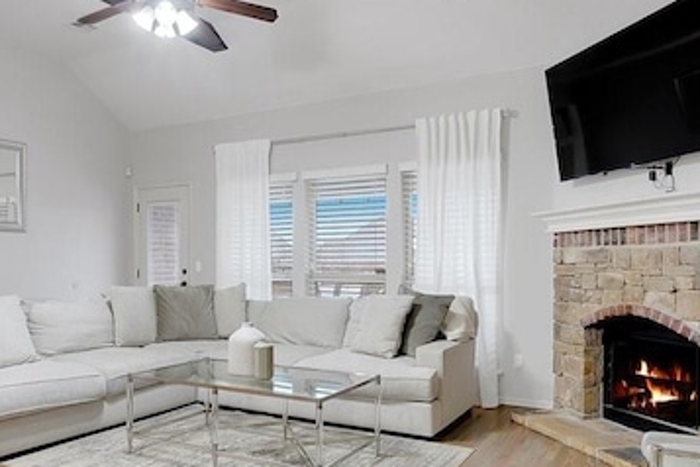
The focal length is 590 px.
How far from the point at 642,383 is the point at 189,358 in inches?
125

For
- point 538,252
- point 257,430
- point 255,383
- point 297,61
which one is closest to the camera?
point 255,383

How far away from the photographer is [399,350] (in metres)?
4.28

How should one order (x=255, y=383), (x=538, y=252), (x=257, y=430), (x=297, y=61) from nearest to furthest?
1. (x=255, y=383)
2. (x=257, y=430)
3. (x=538, y=252)
4. (x=297, y=61)

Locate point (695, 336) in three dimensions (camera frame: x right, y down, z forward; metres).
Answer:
(1.93, 0.59, 3.33)

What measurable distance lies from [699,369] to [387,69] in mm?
3357

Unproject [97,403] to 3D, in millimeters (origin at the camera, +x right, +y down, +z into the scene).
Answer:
(-1704, 1146, 3804)

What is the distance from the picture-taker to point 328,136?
18.8 ft

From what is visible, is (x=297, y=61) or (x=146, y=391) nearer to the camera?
(x=146, y=391)

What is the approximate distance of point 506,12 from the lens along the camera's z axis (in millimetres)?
4604

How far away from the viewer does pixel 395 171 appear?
5394 millimetres

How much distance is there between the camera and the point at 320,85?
224 inches

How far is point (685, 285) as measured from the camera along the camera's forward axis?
3.40 meters

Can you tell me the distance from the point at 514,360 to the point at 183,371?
8.69 ft

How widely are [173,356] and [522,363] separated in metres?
2.75

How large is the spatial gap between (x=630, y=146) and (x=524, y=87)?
1282mm

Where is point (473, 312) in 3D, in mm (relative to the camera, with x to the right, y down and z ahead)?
(926, 611, 4435)

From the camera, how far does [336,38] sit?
523 cm

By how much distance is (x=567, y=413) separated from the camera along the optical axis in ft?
13.7

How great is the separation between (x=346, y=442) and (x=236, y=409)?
1.15 meters

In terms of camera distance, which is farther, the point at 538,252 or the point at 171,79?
the point at 171,79

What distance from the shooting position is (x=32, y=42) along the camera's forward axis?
5.89 metres
